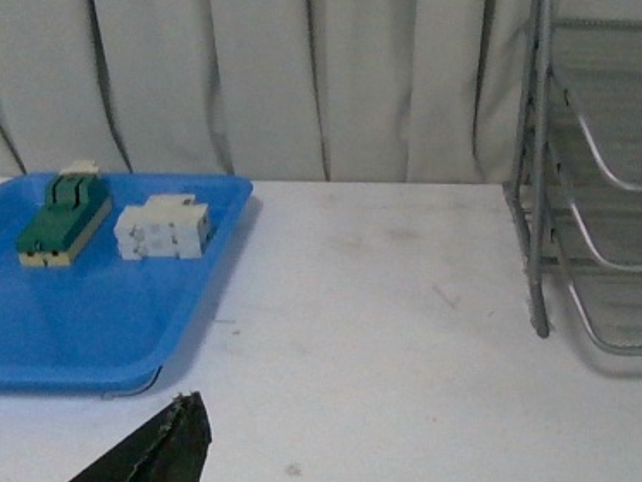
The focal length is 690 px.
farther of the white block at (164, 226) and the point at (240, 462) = The white block at (164, 226).
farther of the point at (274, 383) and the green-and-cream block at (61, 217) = The green-and-cream block at (61, 217).
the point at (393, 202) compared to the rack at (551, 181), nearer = The rack at (551, 181).
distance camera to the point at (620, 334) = 0.50 m.
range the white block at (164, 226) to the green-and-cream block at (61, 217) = 0.11 m.
